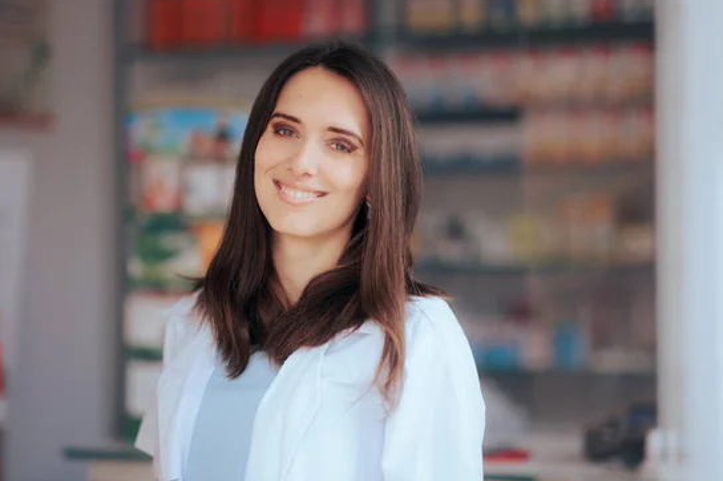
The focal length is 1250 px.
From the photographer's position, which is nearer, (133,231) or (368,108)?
(368,108)

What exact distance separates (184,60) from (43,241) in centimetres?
110

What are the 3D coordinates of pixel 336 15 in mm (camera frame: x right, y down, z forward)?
(-111, -1019, 5674)

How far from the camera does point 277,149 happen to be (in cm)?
177

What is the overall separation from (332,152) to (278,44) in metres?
4.08

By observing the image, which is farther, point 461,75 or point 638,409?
point 461,75

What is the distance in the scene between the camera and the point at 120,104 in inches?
237

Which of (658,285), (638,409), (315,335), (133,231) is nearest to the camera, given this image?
(315,335)

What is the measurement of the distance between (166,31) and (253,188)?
418cm

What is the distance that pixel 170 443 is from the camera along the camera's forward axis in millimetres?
1745

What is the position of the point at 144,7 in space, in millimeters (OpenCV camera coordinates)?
(-1035, -1111, 5979)

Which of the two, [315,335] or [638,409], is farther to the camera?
[638,409]

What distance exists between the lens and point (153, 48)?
5.92m

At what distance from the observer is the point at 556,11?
540 centimetres

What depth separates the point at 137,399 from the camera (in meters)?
5.44

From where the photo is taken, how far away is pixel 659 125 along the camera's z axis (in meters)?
4.80

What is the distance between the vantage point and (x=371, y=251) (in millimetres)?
1704

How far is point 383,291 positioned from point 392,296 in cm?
2

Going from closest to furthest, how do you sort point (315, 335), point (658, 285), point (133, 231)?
point (315, 335)
point (658, 285)
point (133, 231)

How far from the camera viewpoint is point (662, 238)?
473 cm

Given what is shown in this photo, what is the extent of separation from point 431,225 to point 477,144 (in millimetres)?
418

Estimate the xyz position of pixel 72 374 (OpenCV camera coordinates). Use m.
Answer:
(-1.39, 0.64, 6.02)

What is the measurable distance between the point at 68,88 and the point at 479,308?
225cm
